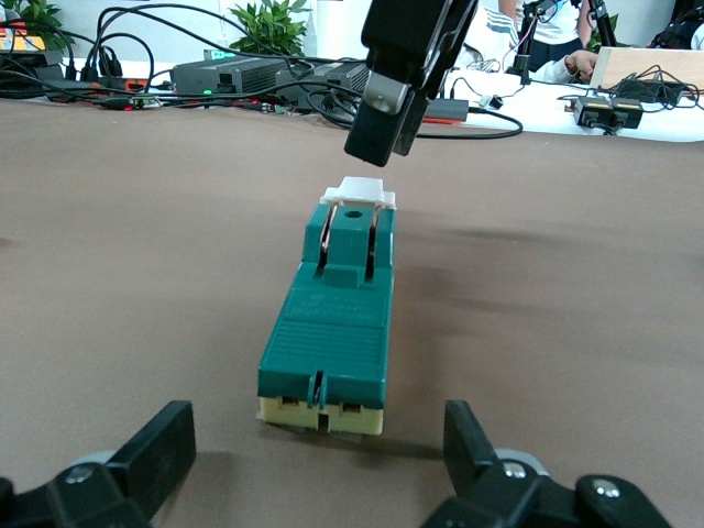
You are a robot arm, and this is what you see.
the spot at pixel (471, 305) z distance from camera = 22.7 centimetres
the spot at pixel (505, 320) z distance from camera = 21.6 centimetres
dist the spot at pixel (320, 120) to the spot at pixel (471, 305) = 45.8 centimetres
